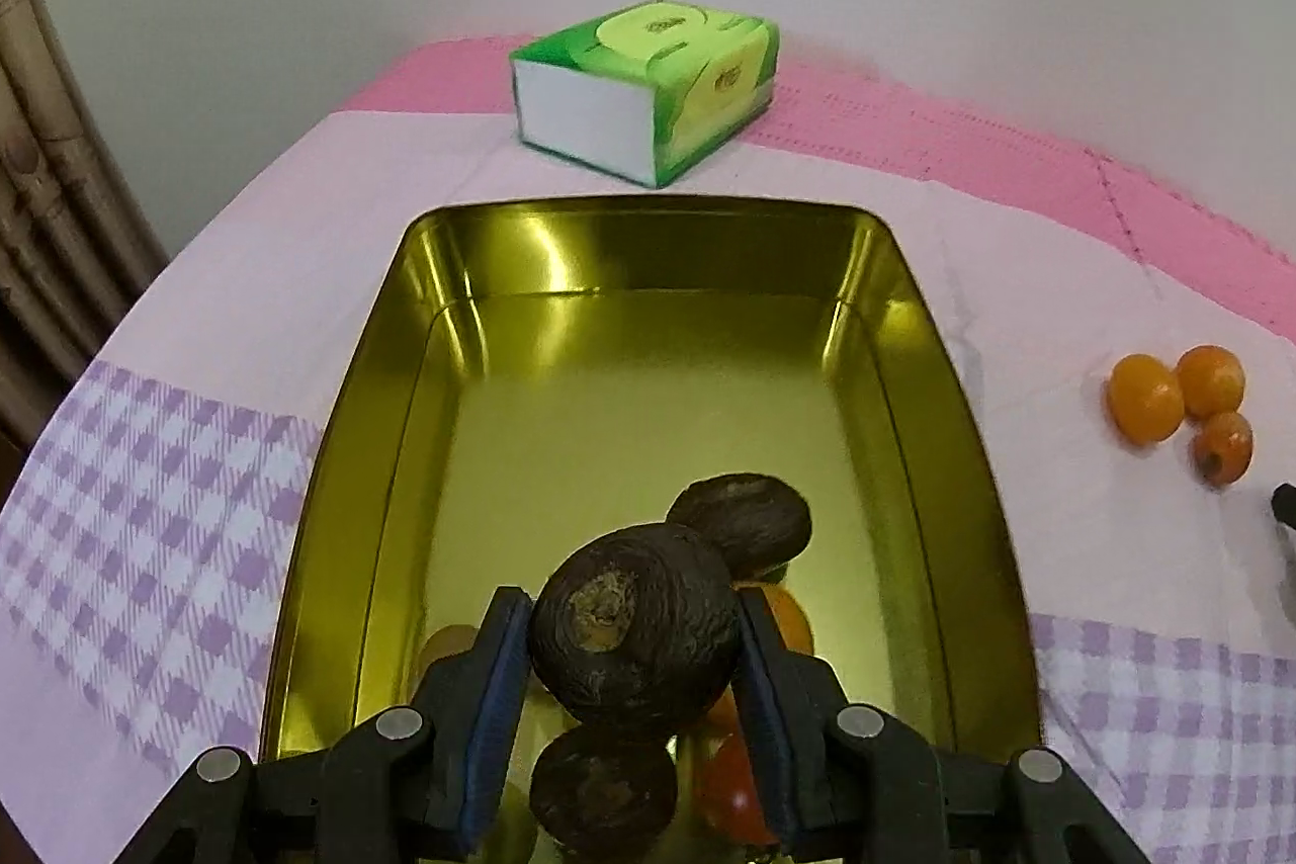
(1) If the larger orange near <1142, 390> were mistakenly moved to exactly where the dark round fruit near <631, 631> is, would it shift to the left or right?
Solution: left
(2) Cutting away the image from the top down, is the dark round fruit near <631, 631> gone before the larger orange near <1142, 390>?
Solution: no
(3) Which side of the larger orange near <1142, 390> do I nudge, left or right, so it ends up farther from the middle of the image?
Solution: left
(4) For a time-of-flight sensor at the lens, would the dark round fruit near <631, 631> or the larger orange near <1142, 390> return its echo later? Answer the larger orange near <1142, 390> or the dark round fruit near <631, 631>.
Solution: the larger orange
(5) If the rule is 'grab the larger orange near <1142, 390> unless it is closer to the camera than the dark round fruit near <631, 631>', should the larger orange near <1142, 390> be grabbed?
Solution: yes
